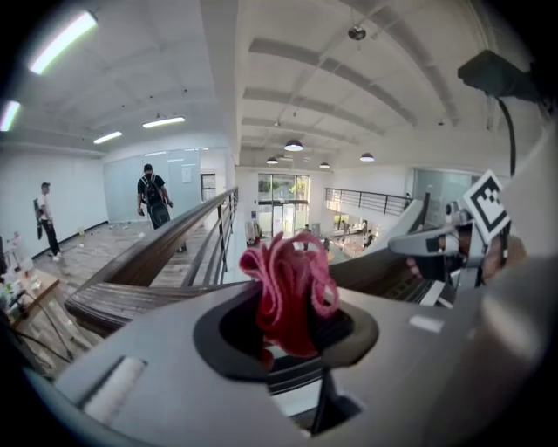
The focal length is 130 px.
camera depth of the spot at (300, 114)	3.74 m.
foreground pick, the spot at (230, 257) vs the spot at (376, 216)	The spot at (230, 257).
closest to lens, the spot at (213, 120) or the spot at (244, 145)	The spot at (213, 120).
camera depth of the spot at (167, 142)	3.16 m.
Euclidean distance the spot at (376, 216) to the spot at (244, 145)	7.33 m.
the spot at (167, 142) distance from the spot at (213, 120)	1.69 m.
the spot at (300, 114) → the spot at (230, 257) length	4.72 m.
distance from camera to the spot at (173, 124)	3.05 m.
